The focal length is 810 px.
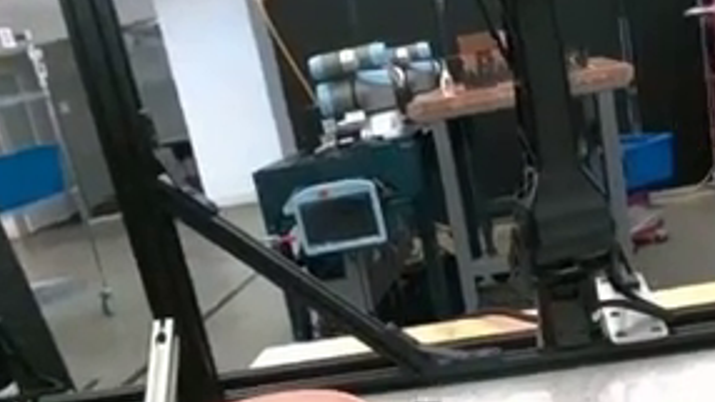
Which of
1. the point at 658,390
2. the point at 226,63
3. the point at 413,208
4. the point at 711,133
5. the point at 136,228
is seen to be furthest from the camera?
the point at 226,63

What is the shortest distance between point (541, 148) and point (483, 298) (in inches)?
84.94

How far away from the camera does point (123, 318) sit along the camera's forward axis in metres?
3.876

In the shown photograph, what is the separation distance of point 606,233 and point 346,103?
2033 millimetres

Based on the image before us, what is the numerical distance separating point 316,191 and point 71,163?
2.147 metres

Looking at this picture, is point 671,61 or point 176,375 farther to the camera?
point 671,61

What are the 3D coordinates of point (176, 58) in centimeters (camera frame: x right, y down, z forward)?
(-98.1, -76.8, 462.5)

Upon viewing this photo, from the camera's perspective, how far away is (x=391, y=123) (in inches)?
102.26

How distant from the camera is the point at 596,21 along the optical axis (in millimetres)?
3691

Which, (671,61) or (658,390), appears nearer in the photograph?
(658,390)

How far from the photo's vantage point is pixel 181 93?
466.0 cm

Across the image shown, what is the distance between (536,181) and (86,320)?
11.888 feet

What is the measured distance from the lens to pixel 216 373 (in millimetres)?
754

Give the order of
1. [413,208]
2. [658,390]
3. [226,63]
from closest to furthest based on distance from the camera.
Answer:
[658,390]
[413,208]
[226,63]

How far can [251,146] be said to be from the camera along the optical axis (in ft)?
15.161

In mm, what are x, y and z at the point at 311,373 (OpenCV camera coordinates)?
(-43, 165, 762)

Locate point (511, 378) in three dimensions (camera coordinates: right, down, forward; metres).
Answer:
(0.130, 0.149, 0.662)

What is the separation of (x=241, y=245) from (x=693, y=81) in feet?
11.085

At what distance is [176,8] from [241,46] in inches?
16.16

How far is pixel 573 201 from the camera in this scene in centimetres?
66.7

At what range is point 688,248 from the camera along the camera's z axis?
3.165 metres

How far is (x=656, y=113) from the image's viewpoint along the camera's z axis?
12.170 feet

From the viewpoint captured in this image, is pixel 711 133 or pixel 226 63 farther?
pixel 226 63
